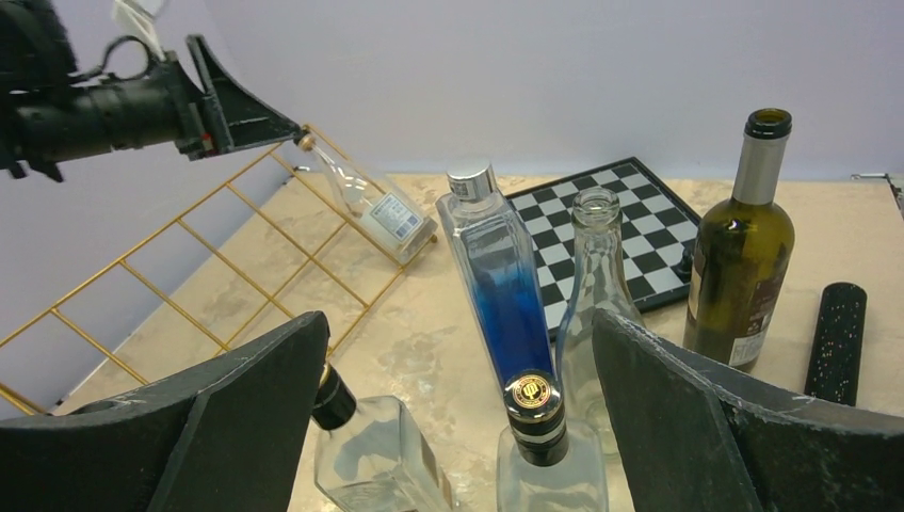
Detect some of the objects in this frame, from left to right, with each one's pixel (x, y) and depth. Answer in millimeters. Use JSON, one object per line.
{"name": "clear bottle with label", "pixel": [371, 454], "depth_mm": 313}
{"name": "clear bottle with label", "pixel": [382, 209], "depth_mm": 688}
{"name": "blue glass bottle", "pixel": [490, 244], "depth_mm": 352}
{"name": "clear bottle with label", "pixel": [547, 461], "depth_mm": 249}
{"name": "clear bottle with label", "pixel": [599, 282], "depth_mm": 320}
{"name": "black and white checkerboard", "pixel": [657, 226], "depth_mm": 661}
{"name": "green wine bottle", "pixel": [744, 245], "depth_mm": 375}
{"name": "black cylinder", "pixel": [833, 373], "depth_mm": 441}

